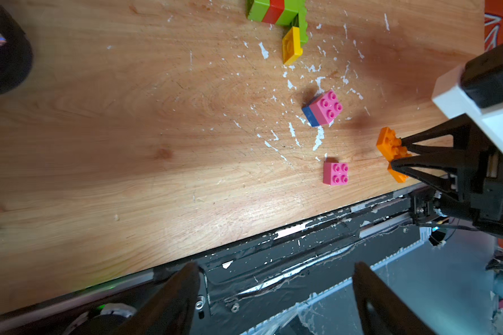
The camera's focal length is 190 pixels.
- What is the projected distance from the fingertips to the lone pink brick seen at [336, 173] along the approach direction?
Options: 18.7 cm | 34.5 cm
- 18.7 cm
- sideways move needed to align with the lone pink brick seen at [336, 173]?
Options: left by 9.3 cm | right by 9.3 cm
- right by 9.3 cm
- Side of the long orange brick seen at [390, 144] with respect to the end effector: left or right?
Options: right | left
- right
- Tell me the distance from the viewpoint to the long orange brick seen at [390, 144].
Options: 81.5 cm | 38.7 cm | 26.7 cm | 56.2 cm
- 26.7 cm
